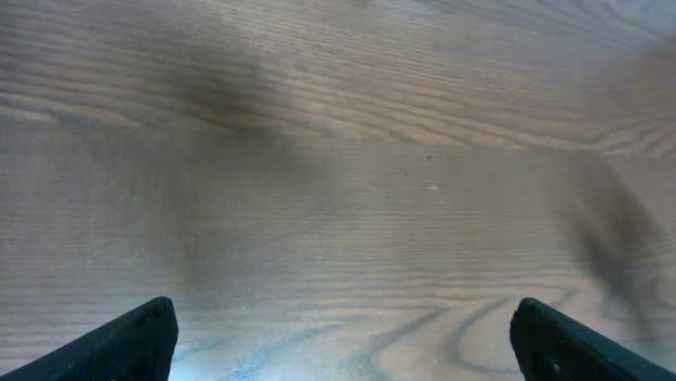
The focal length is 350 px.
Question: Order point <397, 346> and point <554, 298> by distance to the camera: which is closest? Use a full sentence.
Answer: Between point <554, 298> and point <397, 346>, the nearer to the camera turns out to be point <397, 346>.

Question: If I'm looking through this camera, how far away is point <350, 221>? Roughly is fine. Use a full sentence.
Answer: Point <350, 221> appears at a camera distance of 35 cm.

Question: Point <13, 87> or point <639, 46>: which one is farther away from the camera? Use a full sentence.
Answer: Ranking point <13, 87> and point <639, 46> by depth, the farther comes out as point <639, 46>.

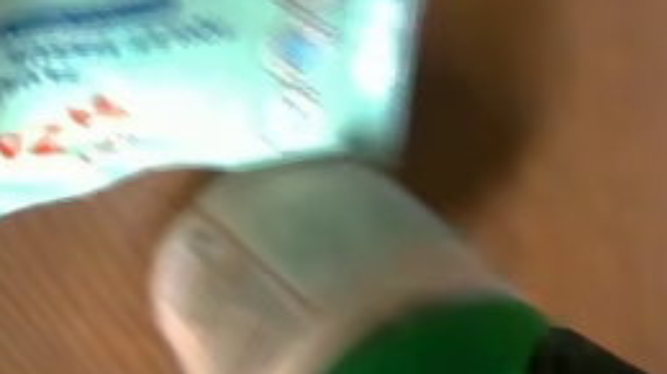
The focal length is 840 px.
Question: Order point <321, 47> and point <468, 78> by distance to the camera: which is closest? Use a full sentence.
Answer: Between point <468, 78> and point <321, 47>, the nearer to the camera turns out to be point <321, 47>.

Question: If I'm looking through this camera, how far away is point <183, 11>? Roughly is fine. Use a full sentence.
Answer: Point <183, 11> appears at a camera distance of 14 cm.

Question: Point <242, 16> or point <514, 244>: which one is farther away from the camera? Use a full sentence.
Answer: Ranking point <242, 16> and point <514, 244> by depth, the farther comes out as point <514, 244>.

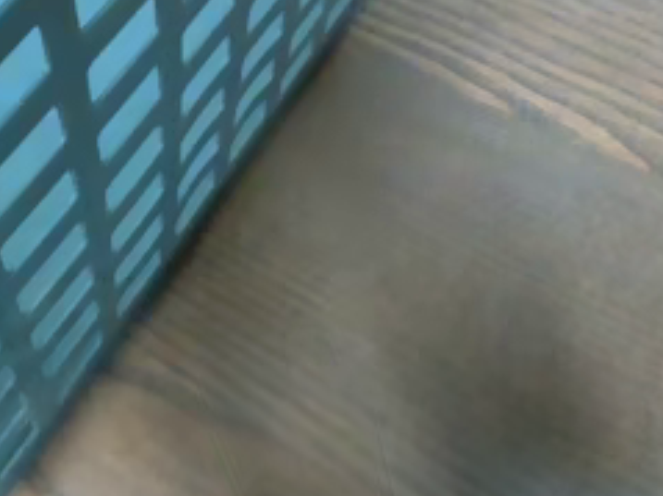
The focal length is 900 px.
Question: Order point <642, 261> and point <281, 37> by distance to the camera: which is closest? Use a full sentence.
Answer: Between point <281, 37> and point <642, 261>, the nearer to the camera turns out to be point <281, 37>.

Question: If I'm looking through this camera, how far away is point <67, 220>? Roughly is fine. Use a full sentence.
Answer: Point <67, 220> appears at a camera distance of 21 cm.

